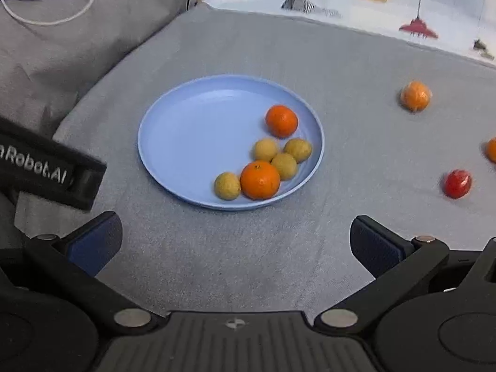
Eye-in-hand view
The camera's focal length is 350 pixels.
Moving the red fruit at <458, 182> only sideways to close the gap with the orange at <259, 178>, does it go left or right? left
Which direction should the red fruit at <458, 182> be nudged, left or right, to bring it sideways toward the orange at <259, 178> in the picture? left
